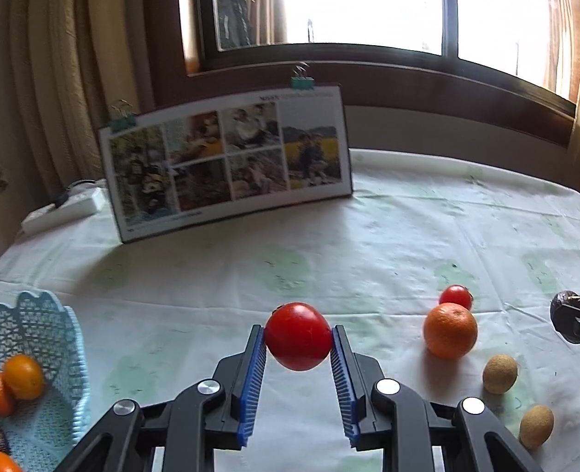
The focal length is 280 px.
Is the tomato located at [298, 336] further away from the camera than pixel [116, 329]?

no

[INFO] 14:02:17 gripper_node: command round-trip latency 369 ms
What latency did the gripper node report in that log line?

369 ms

Does the camera see pixel [503, 165] at a greater distance than pixel [510, 208]?

yes

Estimate how far from the lens pixel [247, 104] is. No need to be exact. Tell me briefly.

About 12 inches from the camera.

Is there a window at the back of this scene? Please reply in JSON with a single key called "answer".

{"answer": "yes"}

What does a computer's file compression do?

It re-encodes data so that a file takes up less storage space.

What's the distance to pixel [356, 74] from the camera position? No need to be exact. Tell me briefly.

Around 24 inches.

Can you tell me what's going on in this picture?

A black two-fingered gripper is at a round red item on a table with a pale cloth, with other small round produce, a blue basket and a propped-up board of photos around it.

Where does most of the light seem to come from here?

The bright window behind

